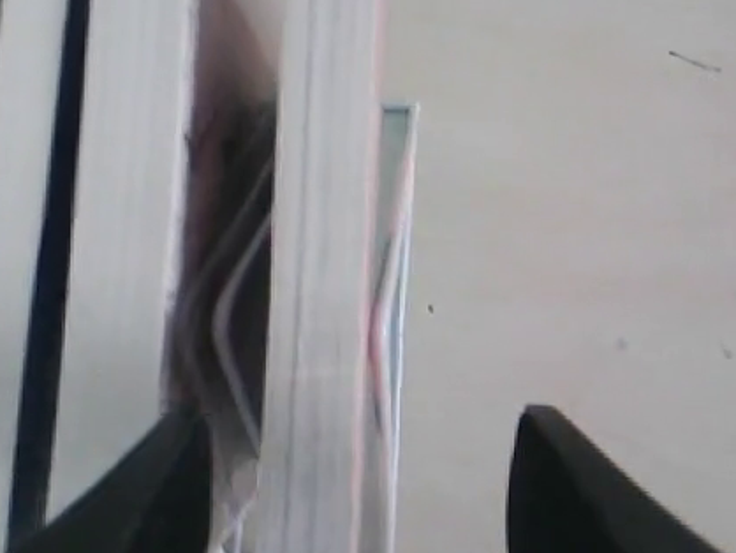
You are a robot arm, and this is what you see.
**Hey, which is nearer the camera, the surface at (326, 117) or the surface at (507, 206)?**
the surface at (326, 117)

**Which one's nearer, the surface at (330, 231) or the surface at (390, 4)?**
the surface at (330, 231)

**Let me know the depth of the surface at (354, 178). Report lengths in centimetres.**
about 14.7cm

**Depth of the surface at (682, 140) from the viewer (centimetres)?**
about 35.4cm

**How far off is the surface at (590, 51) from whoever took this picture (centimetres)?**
about 36.0cm

